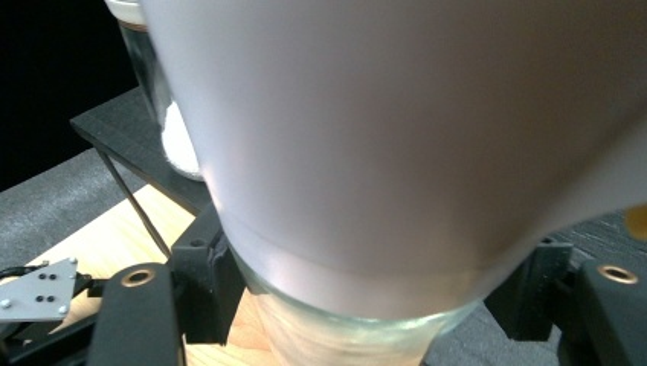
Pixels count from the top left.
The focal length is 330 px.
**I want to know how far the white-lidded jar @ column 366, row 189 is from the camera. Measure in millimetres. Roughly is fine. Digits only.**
43

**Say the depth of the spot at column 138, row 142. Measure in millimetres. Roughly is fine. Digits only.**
245

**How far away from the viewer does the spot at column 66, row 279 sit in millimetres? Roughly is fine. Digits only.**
273

